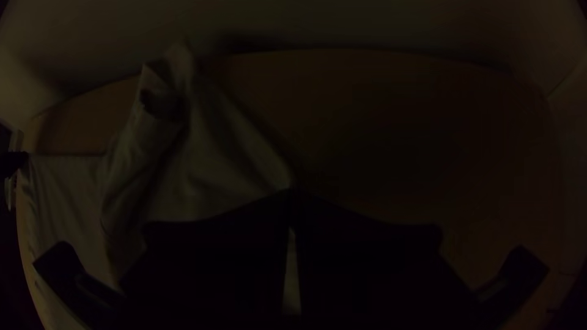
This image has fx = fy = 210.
- the spot at pixel column 252, row 21 observed depth: 15.8cm.
- the spot at pixel column 459, row 116 depth value: 12.3cm.
- farther-by the spot at pixel column 420, row 97 vs the spot at pixel column 459, row 195: 2.7cm.
- more distant: the spot at pixel column 384, row 82 or the spot at pixel column 192, row 38: The spot at pixel column 192, row 38.
